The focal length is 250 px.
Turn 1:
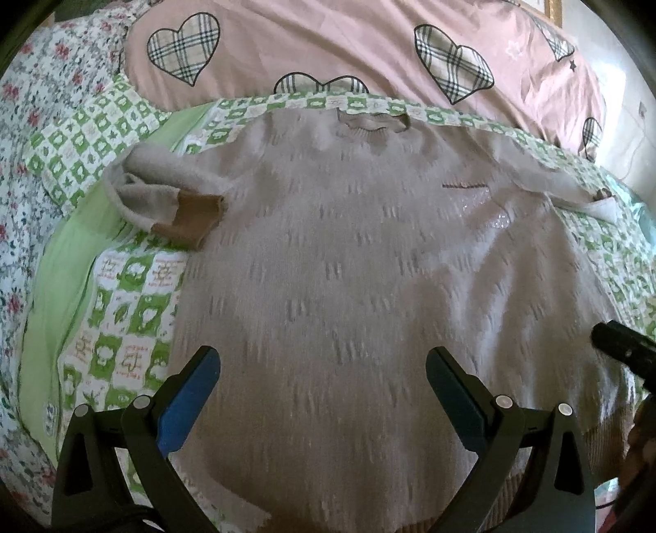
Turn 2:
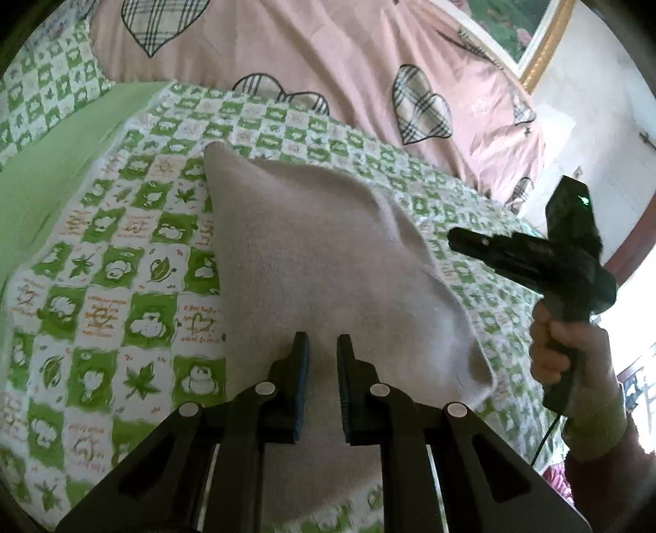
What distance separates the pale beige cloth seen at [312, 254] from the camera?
17.7 centimeters.

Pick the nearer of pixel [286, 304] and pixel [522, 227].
Pixel [286, 304].

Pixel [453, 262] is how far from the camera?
37.5 centimeters.

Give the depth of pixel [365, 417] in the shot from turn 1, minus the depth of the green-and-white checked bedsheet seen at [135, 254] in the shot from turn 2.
-3.2 centimeters.

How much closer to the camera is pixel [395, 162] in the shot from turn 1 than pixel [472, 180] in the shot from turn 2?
30.2 centimeters.

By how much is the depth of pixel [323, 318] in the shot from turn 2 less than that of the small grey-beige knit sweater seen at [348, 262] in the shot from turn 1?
6.7 centimeters.

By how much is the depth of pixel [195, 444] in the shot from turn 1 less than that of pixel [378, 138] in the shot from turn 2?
38.1 centimeters.

